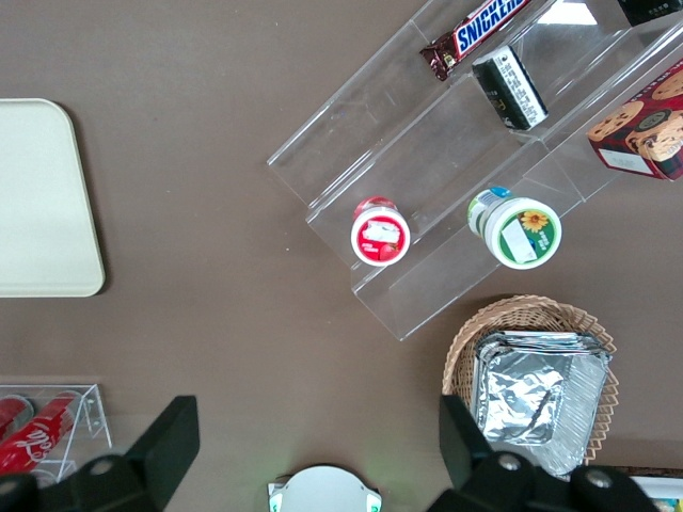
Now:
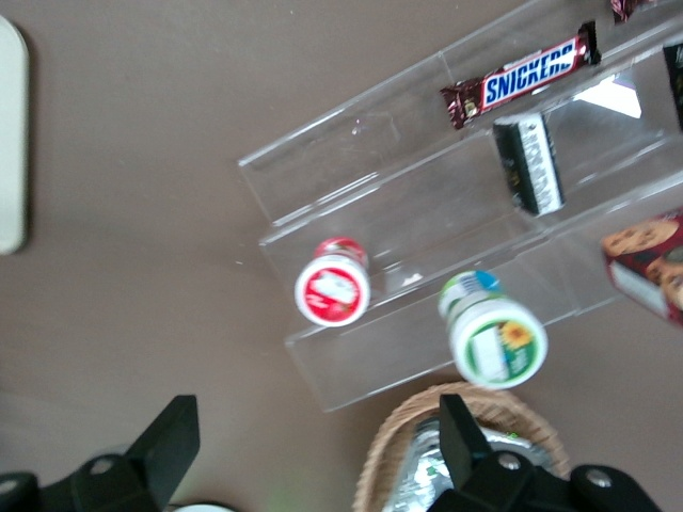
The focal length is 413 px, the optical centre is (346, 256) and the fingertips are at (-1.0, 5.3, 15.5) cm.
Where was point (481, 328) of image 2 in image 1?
[506, 222]
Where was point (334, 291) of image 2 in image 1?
[382, 235]
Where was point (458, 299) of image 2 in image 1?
[482, 212]
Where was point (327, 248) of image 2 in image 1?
[363, 207]
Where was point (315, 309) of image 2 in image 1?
[371, 255]
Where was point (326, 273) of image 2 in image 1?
[371, 222]
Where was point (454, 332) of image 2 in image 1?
[486, 234]
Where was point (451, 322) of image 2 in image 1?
[482, 230]
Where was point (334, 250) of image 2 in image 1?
[370, 206]
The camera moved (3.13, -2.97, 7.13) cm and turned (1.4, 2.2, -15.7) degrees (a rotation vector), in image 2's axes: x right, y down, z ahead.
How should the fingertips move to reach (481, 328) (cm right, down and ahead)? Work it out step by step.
Match in image 1: (506, 222)
Lens distortion: small
Corrected for the turn = (506, 222) rotated by (-1.4, -2.2, 15.7) degrees = (490, 274)
Shift in y = 274 - 328 = -54 px
Pixels from centre = 274 - 256 = 18 px
Depth = (focal length · move down - pixels from centre · move ahead) / shift = (413 · (-2.97) - 18 · 7.13) / (-54) = (-1226.61 - 128.34) / (-54) = -1354.95 / (-54) = 25.1 cm
Right of the camera = (x - centre x) · depth / focal length = (481 - 346) · 25.1 / 413 = 8.2 cm
Down from the camera = (y - centre y) · depth / focal length = (328 - 256) · 25.1 / 413 = 4.4 cm
From the fingertips = (right, down, depth) - fingertips = (8.2, 4.4, 25.1) - (-1.0, 5.3, 15.5) = (9.2, -0.9, 9.6) cm
Would closing now pinch that exact spot? no
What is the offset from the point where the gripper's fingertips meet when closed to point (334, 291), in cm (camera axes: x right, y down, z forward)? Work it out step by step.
Match in image 1: (382, 235)
Lens distortion: small
Corrected for the turn = (382, 235) rotated by (-1.4, -2.2, 15.7) degrees = (369, 253)
Shift in y = 253 - 291 = -38 px
Pixels from centre = 253 - 256 = -3 px
Depth = (focal length · move down - pixels from centre · move ahead) / shift = (413 · (-2.97) - (-3) · 7.13) / (-38) = (-1226.61 - (-21.39)) / (-38) = -1205.22 / (-38) = 31.7 cm
Right of the camera = (x - centre x) · depth / focal length = (334 - 346) · 31.7 / 413 = -0.9 cm
Down from the camera = (y - centre y) · depth / focal length = (291 - 256) · 31.7 / 413 = 2.7 cm
From the fingertips = (right, down, depth) - fingertips = (-0.9, 2.7, 31.7) - (-1.0, 5.3, 15.5) = (0.1, -2.6, 16.2) cm
Would closing now pinch that exact spot? no
